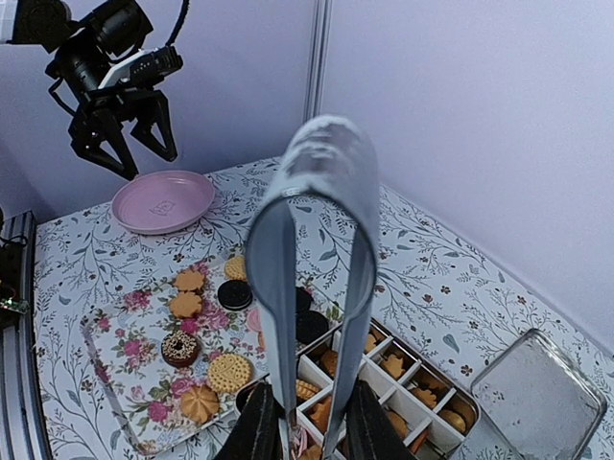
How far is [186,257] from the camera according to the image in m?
0.477

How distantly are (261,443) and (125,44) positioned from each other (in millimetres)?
417

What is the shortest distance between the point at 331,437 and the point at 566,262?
56.3 centimetres

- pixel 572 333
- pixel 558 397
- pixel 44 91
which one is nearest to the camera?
pixel 558 397

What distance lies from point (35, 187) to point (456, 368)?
0.816 metres

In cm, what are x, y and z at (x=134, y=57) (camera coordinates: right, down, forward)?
(-17.2, -16.9, 26.4)

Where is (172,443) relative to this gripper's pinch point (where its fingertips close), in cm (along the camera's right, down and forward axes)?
(-13.6, 16.2, 16.3)

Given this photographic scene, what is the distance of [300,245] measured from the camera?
1.722 feet

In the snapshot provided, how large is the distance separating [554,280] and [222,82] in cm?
77.8

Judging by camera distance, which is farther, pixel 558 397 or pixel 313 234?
pixel 313 234

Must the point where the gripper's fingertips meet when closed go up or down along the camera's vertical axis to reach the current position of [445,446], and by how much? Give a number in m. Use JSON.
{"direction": "down", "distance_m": 0.158}

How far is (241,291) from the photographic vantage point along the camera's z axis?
16.38 inches

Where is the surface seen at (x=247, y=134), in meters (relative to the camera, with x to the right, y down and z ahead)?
(-0.150, -0.230, 0.776)

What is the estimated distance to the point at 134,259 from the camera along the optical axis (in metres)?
0.460

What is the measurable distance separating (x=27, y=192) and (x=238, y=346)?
0.568 m

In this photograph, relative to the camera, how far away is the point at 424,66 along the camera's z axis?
0.546 metres

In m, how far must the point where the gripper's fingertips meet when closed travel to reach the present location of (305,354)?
0.237

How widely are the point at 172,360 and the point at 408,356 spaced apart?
0.258 metres

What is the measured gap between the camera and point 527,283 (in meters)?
0.501

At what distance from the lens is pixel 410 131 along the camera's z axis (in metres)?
0.627

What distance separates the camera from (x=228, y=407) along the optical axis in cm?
29.9

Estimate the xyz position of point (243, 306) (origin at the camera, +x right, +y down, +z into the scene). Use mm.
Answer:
(-82, 99, 402)

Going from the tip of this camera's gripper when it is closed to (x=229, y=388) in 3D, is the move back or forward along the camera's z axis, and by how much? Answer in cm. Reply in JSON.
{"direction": "forward", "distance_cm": 21.3}

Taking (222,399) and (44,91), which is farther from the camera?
(44,91)

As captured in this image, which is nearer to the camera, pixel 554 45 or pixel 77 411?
pixel 77 411

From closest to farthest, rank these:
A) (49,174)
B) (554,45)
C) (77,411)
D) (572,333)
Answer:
(77,411) < (554,45) < (572,333) < (49,174)

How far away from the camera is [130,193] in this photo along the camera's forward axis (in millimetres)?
578
